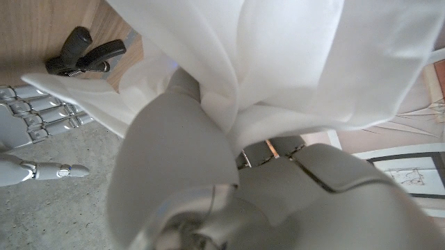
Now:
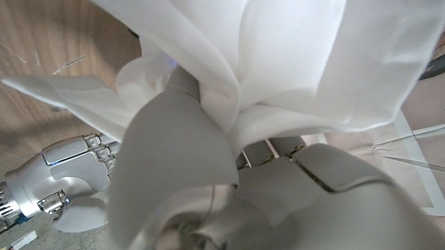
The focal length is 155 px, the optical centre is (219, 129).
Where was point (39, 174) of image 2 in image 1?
out of view
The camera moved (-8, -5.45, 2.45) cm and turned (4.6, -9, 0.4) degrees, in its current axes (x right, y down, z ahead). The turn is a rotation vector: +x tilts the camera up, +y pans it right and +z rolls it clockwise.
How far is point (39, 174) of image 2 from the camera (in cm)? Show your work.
Match in image 1: out of view, so can't triangulate
Depth ≈ 20.4 cm
